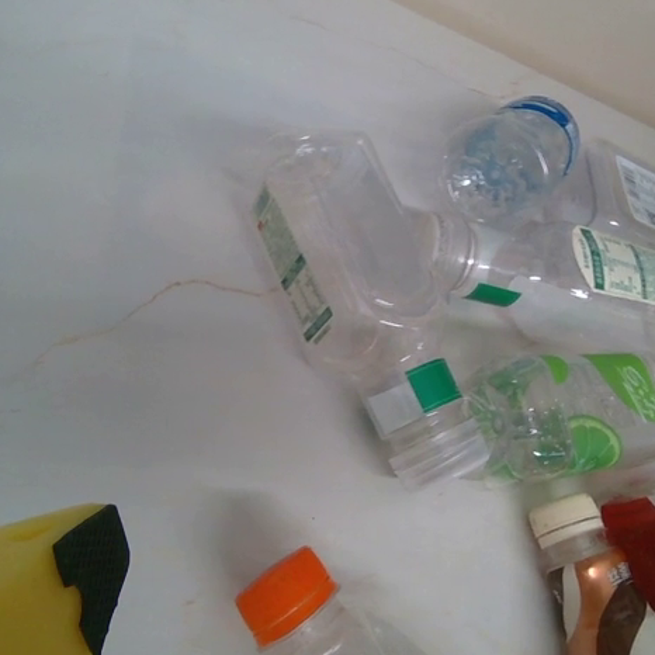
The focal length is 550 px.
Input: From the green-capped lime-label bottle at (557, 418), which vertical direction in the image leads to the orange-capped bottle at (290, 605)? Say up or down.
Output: Down.
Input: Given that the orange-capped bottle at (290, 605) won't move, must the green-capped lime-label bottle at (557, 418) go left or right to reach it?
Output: Left.
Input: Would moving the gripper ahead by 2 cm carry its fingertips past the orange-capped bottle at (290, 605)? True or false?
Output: False.
